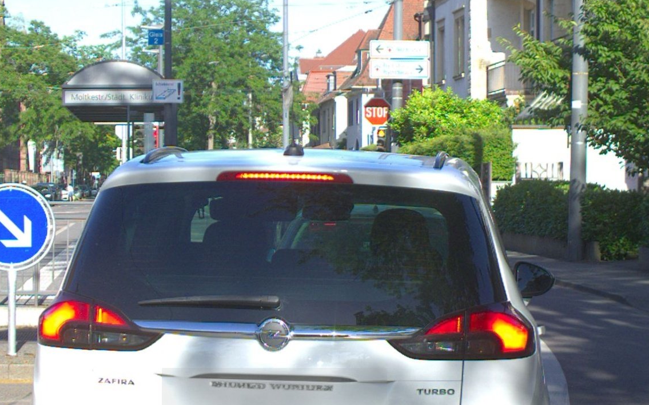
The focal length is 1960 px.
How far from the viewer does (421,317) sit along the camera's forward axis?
20.8 feet

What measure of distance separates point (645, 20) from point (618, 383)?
1969cm

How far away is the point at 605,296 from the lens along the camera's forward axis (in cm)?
2652

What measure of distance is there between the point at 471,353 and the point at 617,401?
26.4 ft

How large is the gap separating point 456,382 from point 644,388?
29.5ft

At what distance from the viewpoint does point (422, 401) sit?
20.6 feet

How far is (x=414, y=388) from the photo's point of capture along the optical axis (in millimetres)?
6209

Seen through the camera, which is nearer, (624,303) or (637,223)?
(624,303)

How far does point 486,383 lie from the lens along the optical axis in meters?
6.27

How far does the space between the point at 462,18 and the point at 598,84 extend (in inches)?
1502

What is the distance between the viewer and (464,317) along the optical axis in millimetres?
6266

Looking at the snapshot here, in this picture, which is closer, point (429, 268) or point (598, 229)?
point (429, 268)

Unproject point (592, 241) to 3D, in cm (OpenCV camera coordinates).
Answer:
(473, 69, 3472)

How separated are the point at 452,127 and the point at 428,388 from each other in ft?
170

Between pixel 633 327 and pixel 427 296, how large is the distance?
15185mm

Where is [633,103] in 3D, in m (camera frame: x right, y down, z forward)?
(5.45, -1.74, 34.81)

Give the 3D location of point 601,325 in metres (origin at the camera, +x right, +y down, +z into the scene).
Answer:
(2.96, 1.30, 21.04)

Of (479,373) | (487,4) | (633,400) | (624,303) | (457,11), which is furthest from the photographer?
(457,11)

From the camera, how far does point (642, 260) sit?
1337 inches

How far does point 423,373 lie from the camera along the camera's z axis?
20.5 ft

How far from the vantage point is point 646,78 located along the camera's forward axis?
3476 cm

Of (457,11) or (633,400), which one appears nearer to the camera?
(633,400)

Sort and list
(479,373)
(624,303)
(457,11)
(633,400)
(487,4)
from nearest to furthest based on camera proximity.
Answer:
(479,373) < (633,400) < (624,303) < (487,4) < (457,11)
